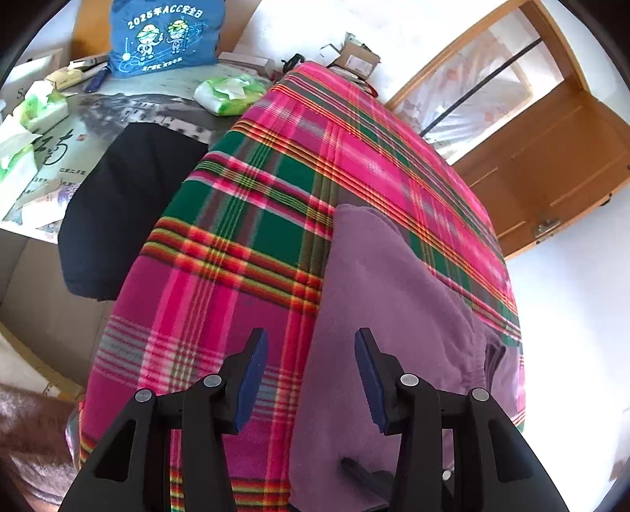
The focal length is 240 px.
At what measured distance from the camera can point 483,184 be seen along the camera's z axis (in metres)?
1.272

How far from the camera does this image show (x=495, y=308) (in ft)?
1.240

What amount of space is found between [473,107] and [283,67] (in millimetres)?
1348

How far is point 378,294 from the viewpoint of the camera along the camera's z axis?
0.516 feet

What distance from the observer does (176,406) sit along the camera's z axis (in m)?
0.065

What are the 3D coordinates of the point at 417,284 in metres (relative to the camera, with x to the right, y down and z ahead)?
(0.080, 0.010, 0.175)

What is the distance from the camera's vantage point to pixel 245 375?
81 millimetres

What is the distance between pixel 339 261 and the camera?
0.511 ft

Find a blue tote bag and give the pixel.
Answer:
(165,35)

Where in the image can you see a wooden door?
(551, 166)

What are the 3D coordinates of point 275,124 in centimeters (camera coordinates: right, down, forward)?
(-4.1, -15.8, 22.6)

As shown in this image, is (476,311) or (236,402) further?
(476,311)

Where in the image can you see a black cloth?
(117, 212)

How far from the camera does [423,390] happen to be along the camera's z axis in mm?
69

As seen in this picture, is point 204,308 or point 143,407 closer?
point 143,407

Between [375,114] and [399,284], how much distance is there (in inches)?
16.97

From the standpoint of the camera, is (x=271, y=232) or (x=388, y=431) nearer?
(x=388, y=431)

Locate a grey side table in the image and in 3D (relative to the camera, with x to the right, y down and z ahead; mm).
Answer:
(157, 106), at (-280, -295, 290)

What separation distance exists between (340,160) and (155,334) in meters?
0.248

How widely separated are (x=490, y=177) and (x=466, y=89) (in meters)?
0.657

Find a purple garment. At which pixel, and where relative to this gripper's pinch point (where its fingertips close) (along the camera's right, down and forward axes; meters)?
[377, 315], offset (0.042, -0.006, 0.021)

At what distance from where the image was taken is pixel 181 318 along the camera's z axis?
0.382ft
